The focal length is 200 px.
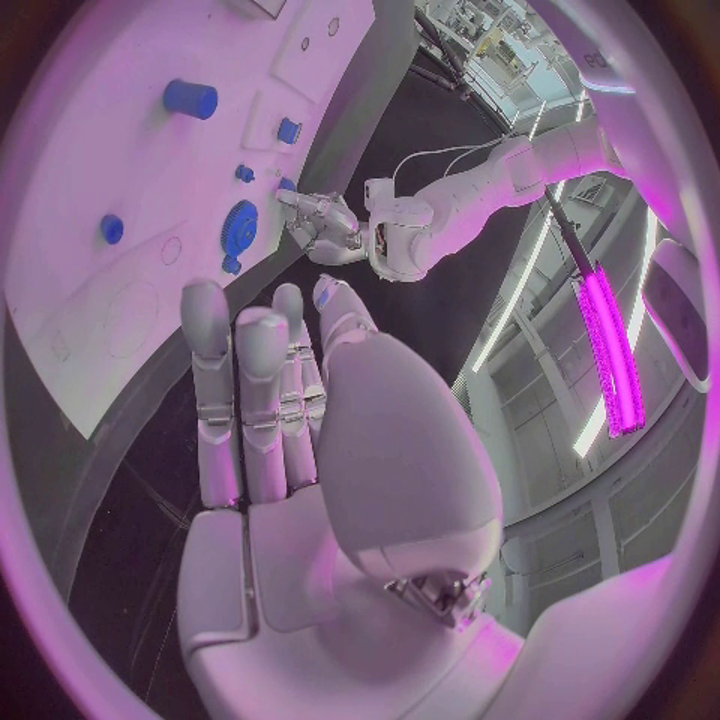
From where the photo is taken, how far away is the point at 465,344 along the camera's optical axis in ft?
4.086

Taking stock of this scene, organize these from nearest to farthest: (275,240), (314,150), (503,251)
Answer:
(314,150) < (275,240) < (503,251)

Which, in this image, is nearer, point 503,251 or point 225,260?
point 225,260

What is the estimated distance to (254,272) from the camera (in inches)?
13.34

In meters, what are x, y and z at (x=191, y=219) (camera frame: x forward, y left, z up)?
(0.138, 0.153, 0.107)

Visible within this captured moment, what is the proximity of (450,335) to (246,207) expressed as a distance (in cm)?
128.1

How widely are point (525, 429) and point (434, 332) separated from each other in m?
2.266

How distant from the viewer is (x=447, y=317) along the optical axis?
118.4cm

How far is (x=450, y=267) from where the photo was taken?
3.539ft

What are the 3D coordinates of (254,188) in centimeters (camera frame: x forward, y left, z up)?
(20.6, 12.6, 17.6)

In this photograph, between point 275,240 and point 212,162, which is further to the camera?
point 275,240

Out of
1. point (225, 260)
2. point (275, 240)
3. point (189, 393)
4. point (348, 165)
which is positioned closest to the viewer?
point (225, 260)

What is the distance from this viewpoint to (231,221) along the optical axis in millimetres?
190

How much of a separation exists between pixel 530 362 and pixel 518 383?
0.291m

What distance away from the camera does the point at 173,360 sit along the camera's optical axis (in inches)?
8.18

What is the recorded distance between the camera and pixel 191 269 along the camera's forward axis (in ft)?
0.566

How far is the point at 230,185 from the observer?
0.164 metres

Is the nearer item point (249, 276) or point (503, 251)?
point (249, 276)

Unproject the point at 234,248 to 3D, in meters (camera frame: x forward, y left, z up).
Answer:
(0.214, 0.148, 0.112)

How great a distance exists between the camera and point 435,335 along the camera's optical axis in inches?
48.41

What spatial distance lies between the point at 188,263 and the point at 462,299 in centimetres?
132.3

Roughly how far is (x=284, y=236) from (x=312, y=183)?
0.363 ft

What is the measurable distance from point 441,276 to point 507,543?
1.826 meters
